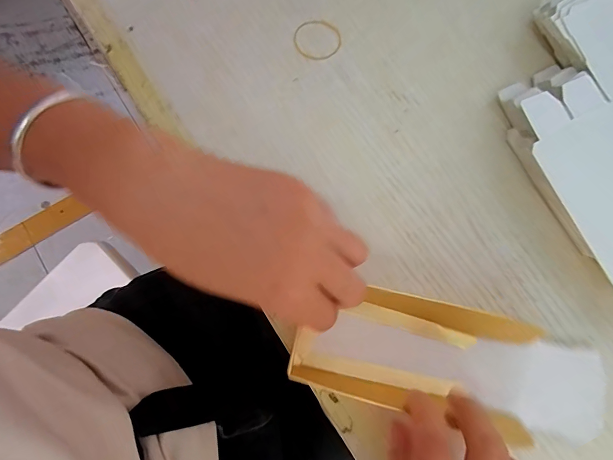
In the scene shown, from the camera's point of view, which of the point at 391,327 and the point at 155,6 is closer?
the point at 391,327

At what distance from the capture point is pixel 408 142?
26.3 cm

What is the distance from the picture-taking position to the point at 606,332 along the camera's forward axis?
0.230 metres

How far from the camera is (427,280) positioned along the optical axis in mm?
240

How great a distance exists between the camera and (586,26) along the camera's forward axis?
0.250 meters

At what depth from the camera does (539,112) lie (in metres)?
0.234

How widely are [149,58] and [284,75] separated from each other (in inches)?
4.00

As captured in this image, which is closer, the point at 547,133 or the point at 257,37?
the point at 547,133

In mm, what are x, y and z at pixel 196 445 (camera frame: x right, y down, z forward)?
(-91, 179, 308)

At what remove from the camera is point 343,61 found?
10.84 inches

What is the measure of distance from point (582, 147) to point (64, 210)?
1.139m

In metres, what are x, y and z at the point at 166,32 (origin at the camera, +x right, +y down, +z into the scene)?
(-0.106, -0.149, 0.279)

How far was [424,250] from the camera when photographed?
244 millimetres

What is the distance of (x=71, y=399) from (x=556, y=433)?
311 millimetres

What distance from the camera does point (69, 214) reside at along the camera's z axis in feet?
3.330

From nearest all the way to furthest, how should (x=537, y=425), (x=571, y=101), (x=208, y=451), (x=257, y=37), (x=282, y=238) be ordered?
(x=282, y=238)
(x=537, y=425)
(x=571, y=101)
(x=257, y=37)
(x=208, y=451)

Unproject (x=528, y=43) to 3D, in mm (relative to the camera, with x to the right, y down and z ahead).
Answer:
(166, -139, 275)

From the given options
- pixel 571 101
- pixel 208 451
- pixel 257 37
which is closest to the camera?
pixel 571 101

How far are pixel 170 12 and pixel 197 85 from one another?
0.067m

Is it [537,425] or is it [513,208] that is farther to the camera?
[513,208]

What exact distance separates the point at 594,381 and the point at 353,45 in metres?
0.271

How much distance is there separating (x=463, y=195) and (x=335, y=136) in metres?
0.097

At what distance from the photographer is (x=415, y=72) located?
10.84 inches
